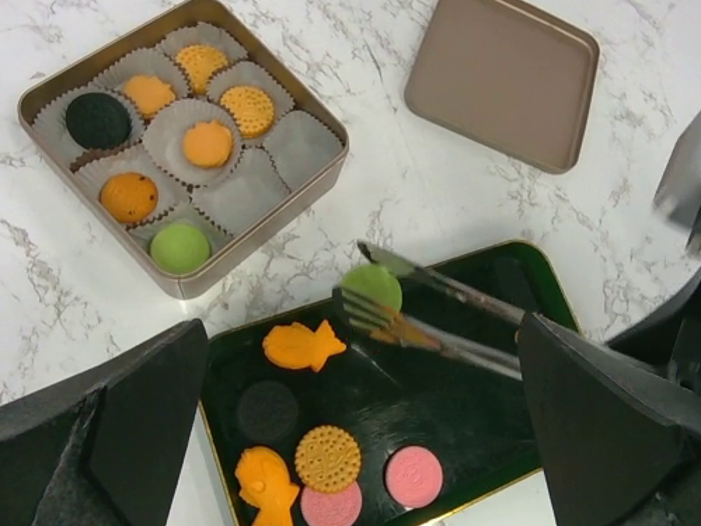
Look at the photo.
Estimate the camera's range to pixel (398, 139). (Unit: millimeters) Roughly 516 millimeters.
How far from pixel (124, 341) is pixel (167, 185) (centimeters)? Roughly 12.7 centimeters in a straight line.
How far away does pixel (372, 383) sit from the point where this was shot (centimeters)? Maybe 43.6 centimeters.
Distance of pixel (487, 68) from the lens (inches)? Pixel (487, 68) sits about 22.1 inches away.
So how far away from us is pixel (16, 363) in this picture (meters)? Around 0.395 meters.
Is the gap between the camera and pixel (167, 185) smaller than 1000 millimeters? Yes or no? Yes
